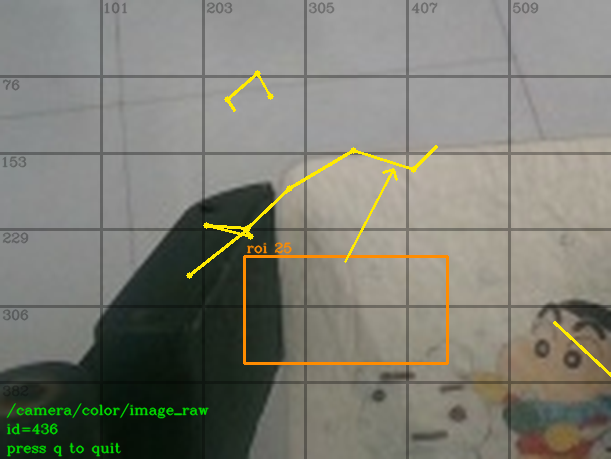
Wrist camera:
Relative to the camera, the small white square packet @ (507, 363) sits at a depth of 8 centimetres.
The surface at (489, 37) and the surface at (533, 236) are 12 centimetres apart.
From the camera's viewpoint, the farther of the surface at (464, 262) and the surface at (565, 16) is the surface at (565, 16).
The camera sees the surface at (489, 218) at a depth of 9 centimetres.
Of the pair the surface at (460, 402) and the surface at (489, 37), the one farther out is the surface at (489, 37).
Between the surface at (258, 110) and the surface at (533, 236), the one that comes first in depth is the surface at (533, 236).
